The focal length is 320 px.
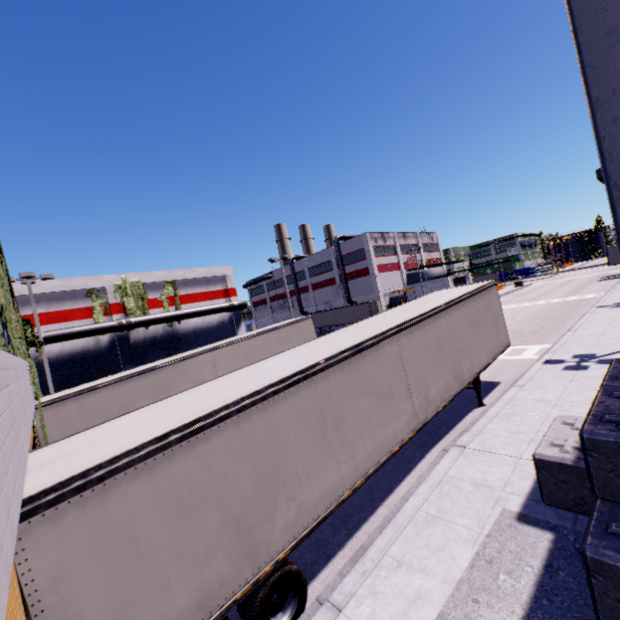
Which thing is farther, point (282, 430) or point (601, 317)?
point (601, 317)

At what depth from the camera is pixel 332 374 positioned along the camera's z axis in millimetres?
6742

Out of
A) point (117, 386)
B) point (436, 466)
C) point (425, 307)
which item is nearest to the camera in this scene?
point (436, 466)

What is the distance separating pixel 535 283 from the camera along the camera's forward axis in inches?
2626

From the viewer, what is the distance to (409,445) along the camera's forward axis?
9743 mm

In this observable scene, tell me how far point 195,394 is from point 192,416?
165 centimetres

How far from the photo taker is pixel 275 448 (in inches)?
222

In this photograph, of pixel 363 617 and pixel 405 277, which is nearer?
pixel 363 617

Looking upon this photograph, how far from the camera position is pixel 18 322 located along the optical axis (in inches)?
650

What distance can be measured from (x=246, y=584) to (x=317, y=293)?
59.4 metres

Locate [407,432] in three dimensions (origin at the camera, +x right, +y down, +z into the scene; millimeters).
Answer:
(2489, 3105, 8098)

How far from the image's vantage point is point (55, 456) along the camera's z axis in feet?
16.3

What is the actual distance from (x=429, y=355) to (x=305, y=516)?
5.50 m

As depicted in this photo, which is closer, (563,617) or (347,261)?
(563,617)

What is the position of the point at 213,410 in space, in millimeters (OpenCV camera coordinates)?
(-1515, 1581, 5047)

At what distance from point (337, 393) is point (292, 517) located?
238 cm

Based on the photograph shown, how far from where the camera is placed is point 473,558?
17.3 ft

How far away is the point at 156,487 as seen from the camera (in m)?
4.40

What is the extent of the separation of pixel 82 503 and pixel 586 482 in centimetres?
754

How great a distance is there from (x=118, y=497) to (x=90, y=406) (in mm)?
12051

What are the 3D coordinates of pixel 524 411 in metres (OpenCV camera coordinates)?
(6.58, 3.10, 9.70)

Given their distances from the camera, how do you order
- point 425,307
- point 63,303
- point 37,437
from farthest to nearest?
point 63,303, point 37,437, point 425,307

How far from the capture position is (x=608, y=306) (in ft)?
76.7
